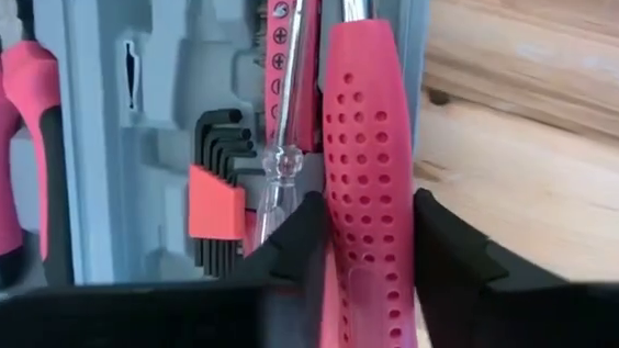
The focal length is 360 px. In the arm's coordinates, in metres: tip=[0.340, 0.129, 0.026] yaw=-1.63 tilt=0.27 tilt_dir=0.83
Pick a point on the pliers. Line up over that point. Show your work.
Pliers: at (30, 73)
Spot straight below the gripper: (373, 212)
Offset right in the image ≈ -0.130 m
Offset up in the image ≈ 0.042 m
Image right, in the arm's axes = (cos(yaw), sin(yaw)) = (cos(-1.63), sin(-1.63)) = (-0.059, -0.998)
Image up, in the arm's axes = (-sin(yaw), cos(yaw)) = (0.998, -0.059)
Move = offset right × image right + offset up × image up = -0.130 × (-0.059, -0.998) + 0.042 × (0.998, -0.059) = (0.050, 0.127) m
New position = tip + move = (0.340, 0.129) + (0.050, 0.127) = (0.390, 0.256) m
Length of the move = √(0.050² + 0.127²) = 0.136 m
Lined up already (within 0.02 m)? 0.136 ≥ 0.02, so no
